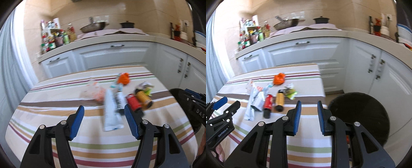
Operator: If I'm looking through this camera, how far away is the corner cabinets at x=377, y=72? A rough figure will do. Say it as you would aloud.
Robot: Three hundred four millimetres.
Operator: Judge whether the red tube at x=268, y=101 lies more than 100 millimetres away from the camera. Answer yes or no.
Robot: Yes.
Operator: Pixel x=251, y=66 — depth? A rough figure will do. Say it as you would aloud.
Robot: Six hundred ninety-nine millimetres.
